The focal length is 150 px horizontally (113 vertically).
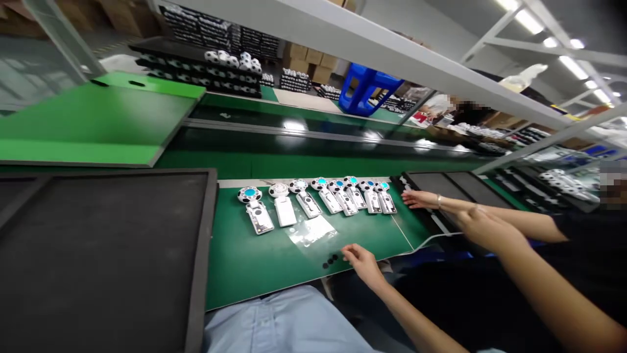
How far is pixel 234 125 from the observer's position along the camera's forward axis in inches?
28.49

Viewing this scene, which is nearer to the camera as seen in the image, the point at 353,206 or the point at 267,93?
the point at 353,206

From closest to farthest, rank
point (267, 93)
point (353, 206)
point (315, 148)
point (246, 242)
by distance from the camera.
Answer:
point (246, 242), point (353, 206), point (267, 93), point (315, 148)

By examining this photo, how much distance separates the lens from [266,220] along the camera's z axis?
1.339ft

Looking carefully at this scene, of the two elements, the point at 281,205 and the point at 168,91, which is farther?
the point at 168,91

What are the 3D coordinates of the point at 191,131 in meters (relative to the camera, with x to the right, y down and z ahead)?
(-0.527, -0.232, 0.632)

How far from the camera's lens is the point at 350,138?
1.231 m

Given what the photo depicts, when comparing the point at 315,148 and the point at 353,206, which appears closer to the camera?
the point at 353,206

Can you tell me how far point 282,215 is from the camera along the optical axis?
43.6cm

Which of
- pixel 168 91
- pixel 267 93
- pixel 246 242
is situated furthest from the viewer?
pixel 267 93

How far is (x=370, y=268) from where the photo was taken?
328 millimetres

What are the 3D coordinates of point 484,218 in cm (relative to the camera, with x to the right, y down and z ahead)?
(37.0, 13.3, 34.0)

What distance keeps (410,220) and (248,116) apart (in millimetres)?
1352

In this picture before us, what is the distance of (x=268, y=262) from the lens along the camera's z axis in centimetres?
37.3

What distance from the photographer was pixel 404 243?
1.693ft

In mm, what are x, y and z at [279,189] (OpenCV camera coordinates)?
(-119, 64, 472)

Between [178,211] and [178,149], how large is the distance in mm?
456

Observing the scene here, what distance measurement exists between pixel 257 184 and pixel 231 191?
0.264ft

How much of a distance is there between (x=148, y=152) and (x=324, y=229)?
62.8 centimetres

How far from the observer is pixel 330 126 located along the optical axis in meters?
1.267

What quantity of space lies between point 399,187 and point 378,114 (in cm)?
128.6

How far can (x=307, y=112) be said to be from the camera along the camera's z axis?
3.465ft

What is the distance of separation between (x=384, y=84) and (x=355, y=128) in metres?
0.412
